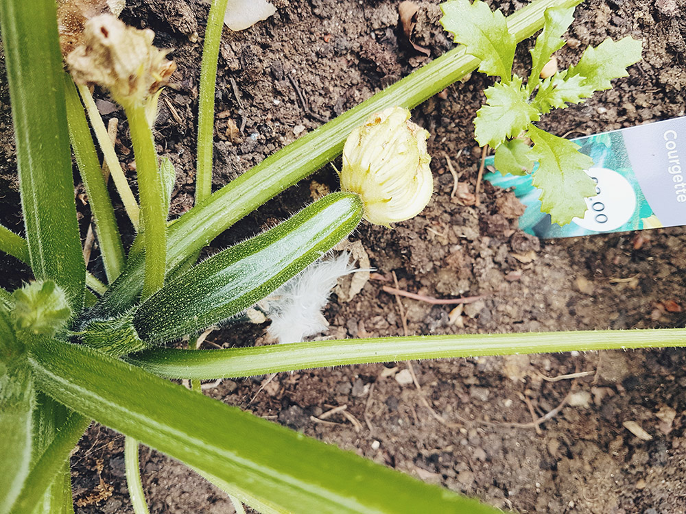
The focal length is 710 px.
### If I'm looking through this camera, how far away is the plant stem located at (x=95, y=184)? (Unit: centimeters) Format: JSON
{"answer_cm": 32.6}

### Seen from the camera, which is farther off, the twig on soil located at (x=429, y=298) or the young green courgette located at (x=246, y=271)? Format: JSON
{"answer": "twig on soil"}

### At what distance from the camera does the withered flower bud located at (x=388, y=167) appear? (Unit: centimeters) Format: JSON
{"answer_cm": 31.5}

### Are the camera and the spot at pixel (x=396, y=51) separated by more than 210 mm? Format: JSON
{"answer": true}

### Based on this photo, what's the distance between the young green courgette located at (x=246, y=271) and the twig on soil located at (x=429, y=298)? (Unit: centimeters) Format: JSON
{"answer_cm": 14.0}

